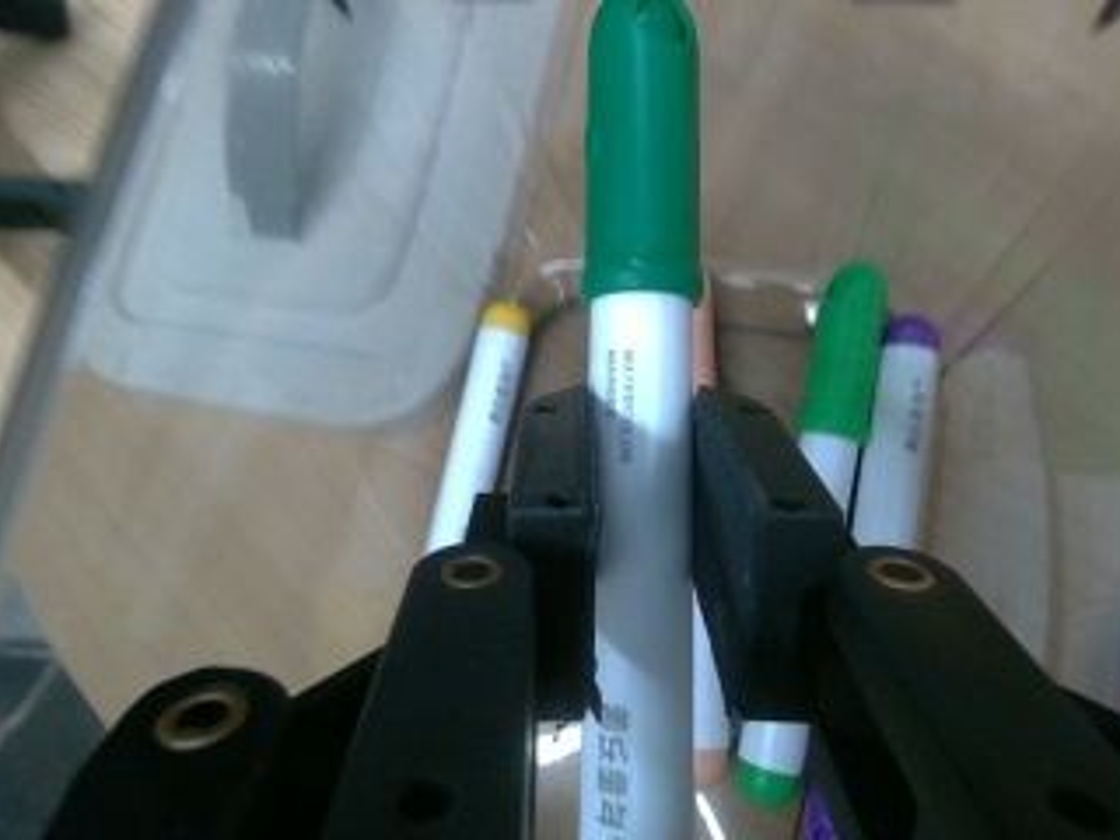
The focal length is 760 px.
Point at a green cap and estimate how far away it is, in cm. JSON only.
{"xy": [642, 50], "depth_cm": 10.6}
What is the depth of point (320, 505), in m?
0.246
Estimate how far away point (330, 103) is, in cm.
27.3
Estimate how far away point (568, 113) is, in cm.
25.1
